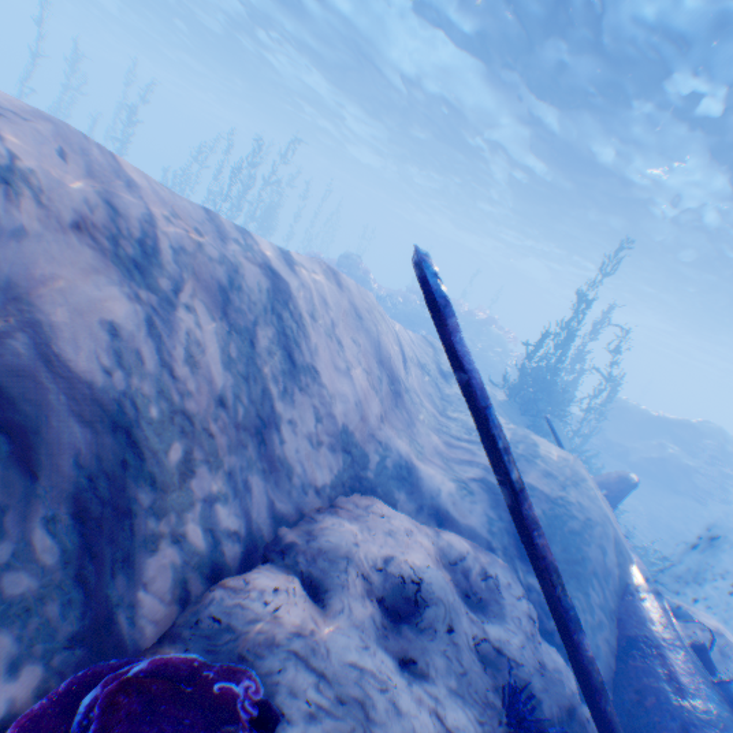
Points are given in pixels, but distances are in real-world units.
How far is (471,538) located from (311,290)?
13.5 ft

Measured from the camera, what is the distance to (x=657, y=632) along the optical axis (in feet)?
20.4

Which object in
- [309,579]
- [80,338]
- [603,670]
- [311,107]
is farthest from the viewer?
[311,107]

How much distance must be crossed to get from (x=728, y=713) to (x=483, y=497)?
3600 millimetres

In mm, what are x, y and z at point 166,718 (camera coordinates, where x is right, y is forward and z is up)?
(-989, 2282, -1748)

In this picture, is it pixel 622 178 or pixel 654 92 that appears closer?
pixel 654 92

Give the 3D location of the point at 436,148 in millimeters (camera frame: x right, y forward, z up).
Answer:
(4898, 29458, 15033)

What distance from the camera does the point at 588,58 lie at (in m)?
13.5

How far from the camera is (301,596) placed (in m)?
3.67

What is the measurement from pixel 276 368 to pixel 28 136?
9.28 feet

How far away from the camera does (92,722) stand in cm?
238

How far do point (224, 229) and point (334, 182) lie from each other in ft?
240

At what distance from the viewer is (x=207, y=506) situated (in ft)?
12.5

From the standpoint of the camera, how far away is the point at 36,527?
8.75 feet

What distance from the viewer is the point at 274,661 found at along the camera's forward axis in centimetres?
304

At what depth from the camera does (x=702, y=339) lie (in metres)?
42.6

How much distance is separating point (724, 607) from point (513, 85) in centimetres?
2086

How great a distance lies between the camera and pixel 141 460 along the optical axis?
11.0 ft

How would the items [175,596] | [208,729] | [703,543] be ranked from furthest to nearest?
[703,543], [175,596], [208,729]

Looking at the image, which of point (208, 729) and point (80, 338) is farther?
point (80, 338)

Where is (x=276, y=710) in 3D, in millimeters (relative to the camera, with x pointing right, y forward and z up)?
(-531, 2728, -2067)

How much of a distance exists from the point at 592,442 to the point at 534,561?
2237 centimetres

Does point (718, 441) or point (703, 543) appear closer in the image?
point (703, 543)
